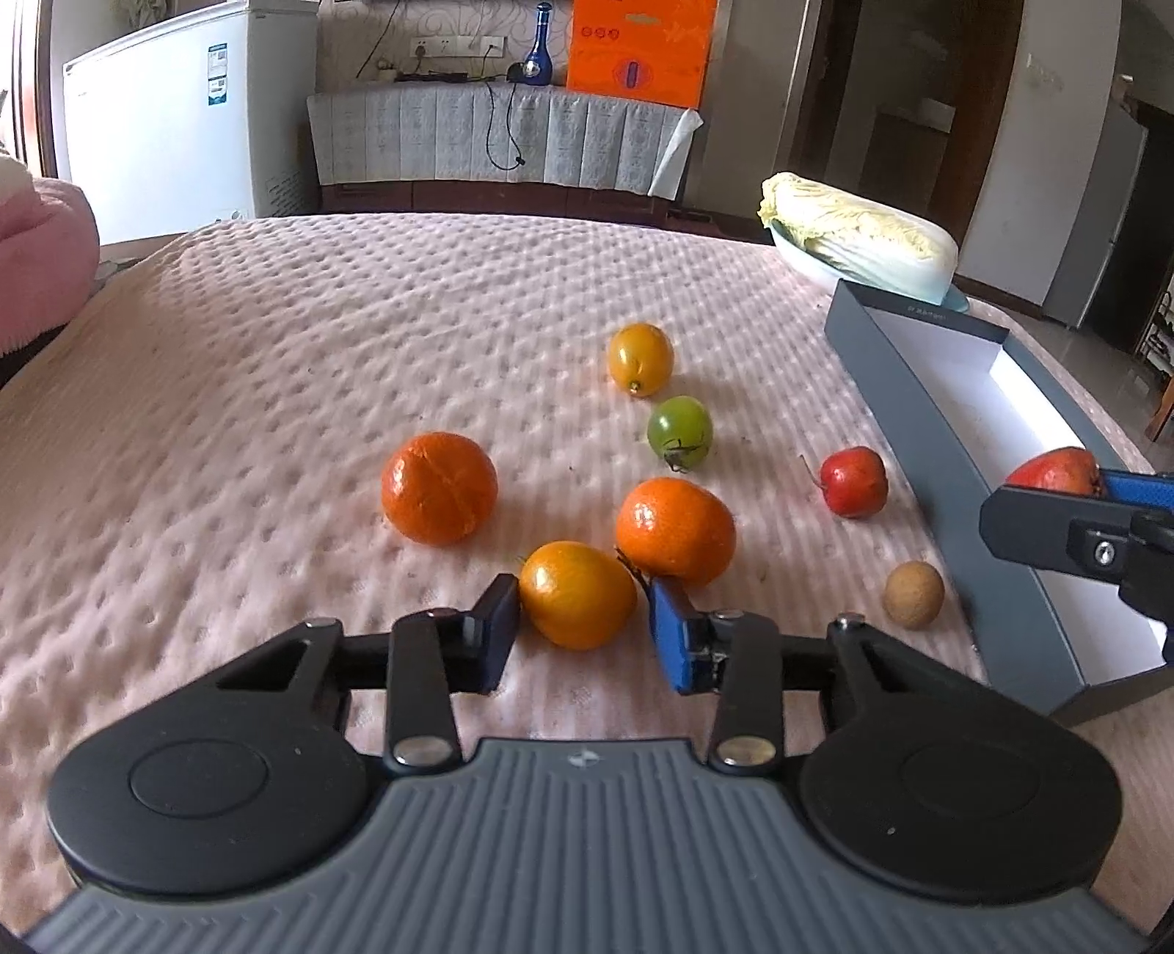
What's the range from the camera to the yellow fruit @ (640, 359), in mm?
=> about 253 mm
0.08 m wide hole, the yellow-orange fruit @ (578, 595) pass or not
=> yes
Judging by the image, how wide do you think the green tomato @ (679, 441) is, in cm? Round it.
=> about 3 cm
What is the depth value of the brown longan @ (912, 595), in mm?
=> about 169 mm
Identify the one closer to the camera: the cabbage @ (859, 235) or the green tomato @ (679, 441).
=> the green tomato
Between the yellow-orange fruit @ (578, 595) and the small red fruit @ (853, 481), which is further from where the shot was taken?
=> the small red fruit
